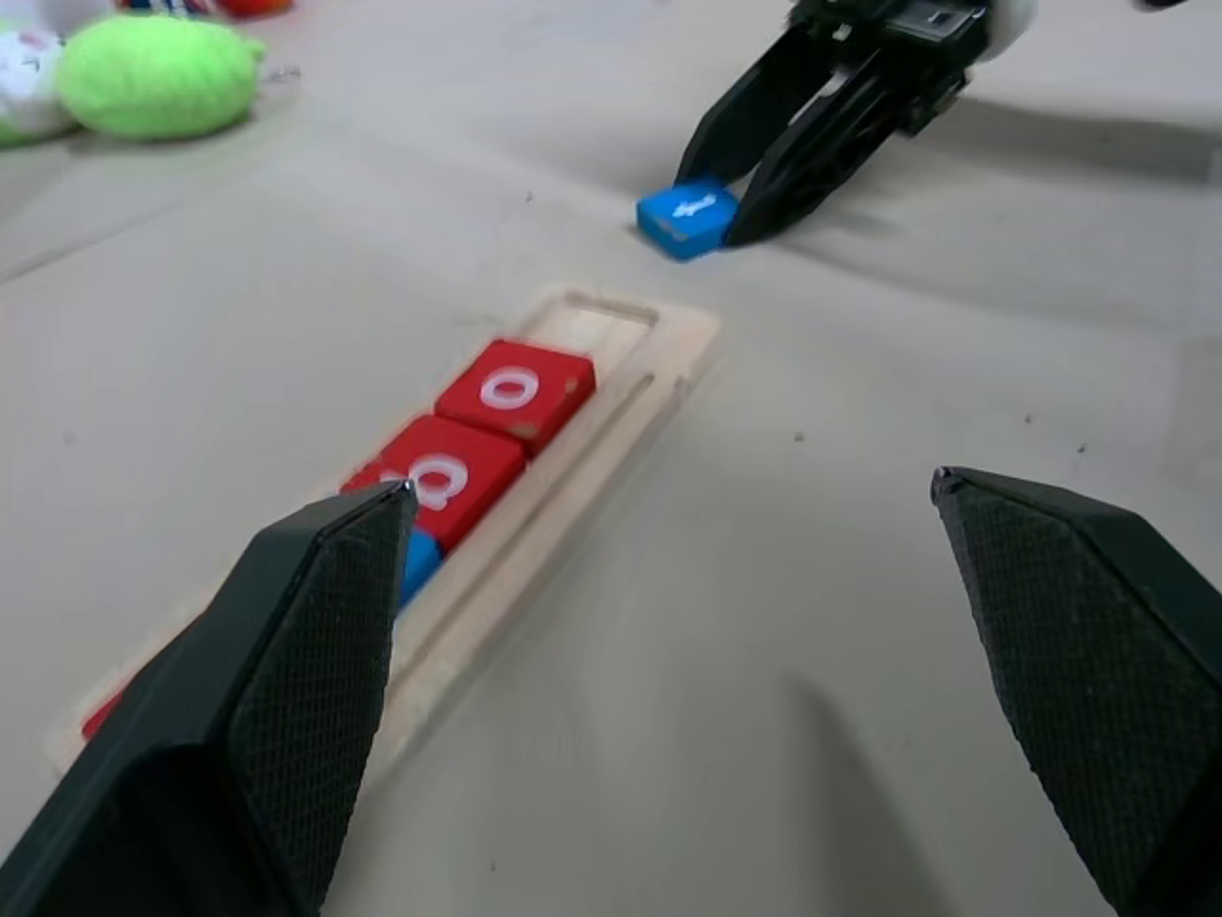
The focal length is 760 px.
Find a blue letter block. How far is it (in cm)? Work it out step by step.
Location: (684, 218)
Edges: (648, 235), (736, 203)
Apparent span = √((736 - 648)² + (235 - 203)²) = 94 px
Physical span ≈ 3.1 cm
Depth = focal length × physical span / apparent span = 760 × 3.1 / 94 = 25.1 cm
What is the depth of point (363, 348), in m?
0.217
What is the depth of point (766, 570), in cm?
15.0
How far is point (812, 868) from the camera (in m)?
0.109
